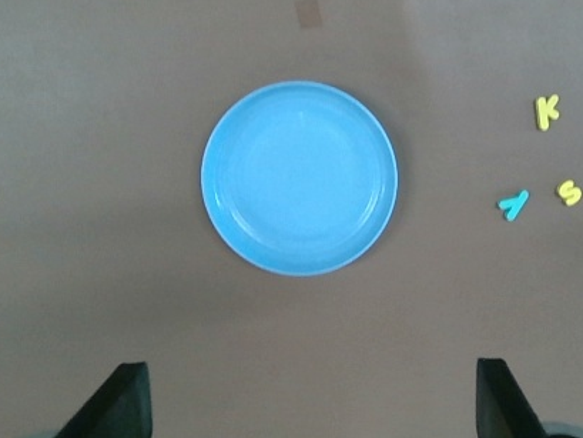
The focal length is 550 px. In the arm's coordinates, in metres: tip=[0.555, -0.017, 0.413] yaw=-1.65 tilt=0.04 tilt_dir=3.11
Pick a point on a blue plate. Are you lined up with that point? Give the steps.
Blue plate: pixel (300, 179)
Spot straight below the gripper: (340, 169)
Error right in the image ≈ -0.042 m
Error up in the image ≈ -0.010 m
Image right, in the arm's axes = (cos(yaw), sin(yaw)) = (cos(-1.65), sin(-1.65)) = (-0.079, -0.997)
Image up, in the arm's axes = (-sin(yaw), cos(yaw)) = (0.997, -0.079)
Move = error right × image right + error up × image up = -0.042 × (-0.079, -0.997) + (-0.010) × (0.997, -0.079) = (-0.007, 0.043) m
Goal = tip + move = (0.555, -0.017) + (-0.007, 0.043) = (0.548, 0.026) m
Distance to move = √((-0.007)² + 0.043²) = 0.044 m
Lined up (within 0.02 m)? 0.044 ≥ 0.02, so no
